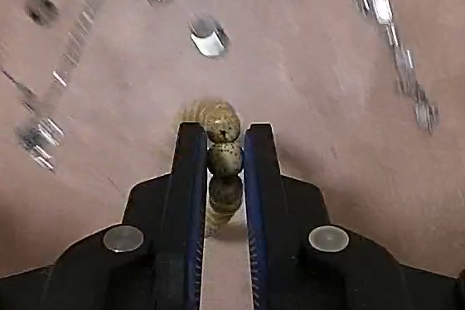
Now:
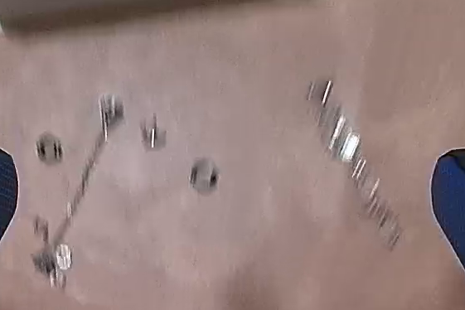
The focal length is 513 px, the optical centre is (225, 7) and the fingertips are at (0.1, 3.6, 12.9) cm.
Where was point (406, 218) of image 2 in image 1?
[447, 99]
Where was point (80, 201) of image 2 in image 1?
[71, 66]
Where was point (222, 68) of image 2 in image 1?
out of view
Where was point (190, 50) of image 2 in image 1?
out of view
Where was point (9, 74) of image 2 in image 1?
out of view
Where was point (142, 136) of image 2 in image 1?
out of view
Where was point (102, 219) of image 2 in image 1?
[95, 87]
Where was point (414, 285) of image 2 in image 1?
[452, 183]
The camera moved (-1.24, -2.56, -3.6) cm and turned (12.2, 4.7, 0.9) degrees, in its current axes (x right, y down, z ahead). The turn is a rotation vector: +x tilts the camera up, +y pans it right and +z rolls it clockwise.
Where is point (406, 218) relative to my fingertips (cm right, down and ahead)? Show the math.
Same point in image 1: (447, 99)
Lens distortion: too large to triangulate
Depth ≈ 22.4 cm
Right of the camera ≈ 8.8 cm
Down from the camera ≈ 10.3 cm
From the fingertips = (right, down, depth) − fingertips = (8.8, 10.3, 22.4) − (0.1, 3.6, 12.9) = (8.7, 6.7, 9.5) cm
Would the fingertips close on that exact spot? no
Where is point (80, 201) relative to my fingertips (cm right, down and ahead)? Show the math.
Same point in image 1: (71, 66)
Lens distortion: too large to triangulate
Depth ≈ 24.7 cm
Right of the camera ≈ -7.6 cm
Down from the camera ≈ 10.1 cm
From the fingertips = (right, down, depth) − fingertips = (-7.6, 10.1, 24.7) − (0.1, 3.6, 12.9) = (-7.7, 6.5, 11.8) cm
Would the fingertips close on that exact spot? no
